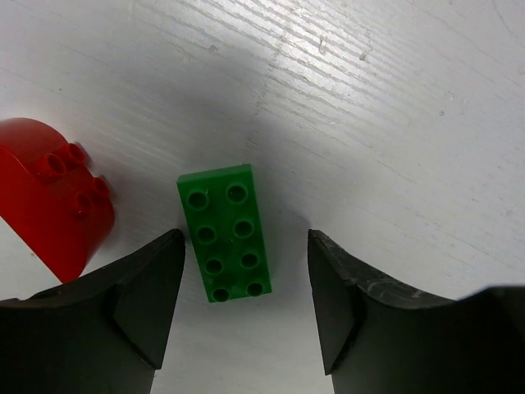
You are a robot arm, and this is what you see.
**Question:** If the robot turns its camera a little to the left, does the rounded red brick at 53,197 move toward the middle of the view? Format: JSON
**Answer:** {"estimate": "yes"}

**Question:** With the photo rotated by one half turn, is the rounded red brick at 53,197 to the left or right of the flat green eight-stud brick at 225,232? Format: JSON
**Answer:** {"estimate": "right"}

